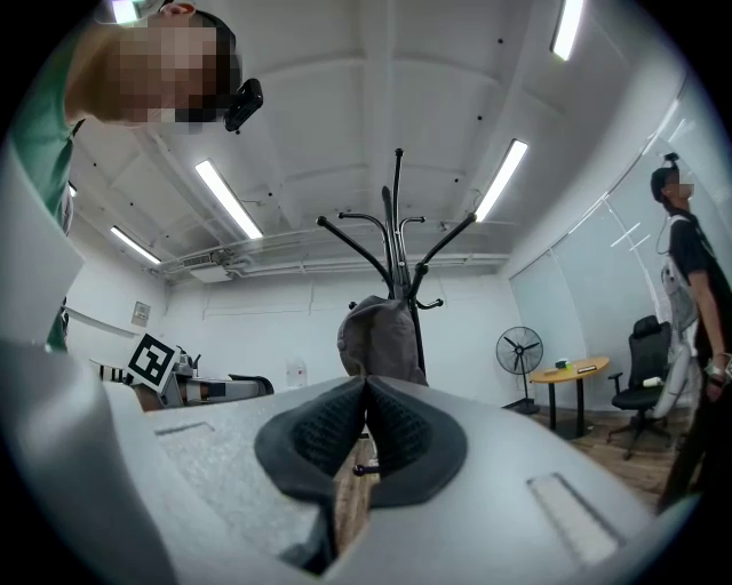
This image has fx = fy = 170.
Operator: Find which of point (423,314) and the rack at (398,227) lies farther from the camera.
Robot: Point (423,314)
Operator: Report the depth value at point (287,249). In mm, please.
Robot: Approximately 3228 mm
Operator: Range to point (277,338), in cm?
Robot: Approximately 284.1 cm
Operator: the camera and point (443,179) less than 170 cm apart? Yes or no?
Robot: No
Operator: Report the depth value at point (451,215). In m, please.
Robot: Approximately 3.267 m
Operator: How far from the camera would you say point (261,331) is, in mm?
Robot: Approximately 2891 mm
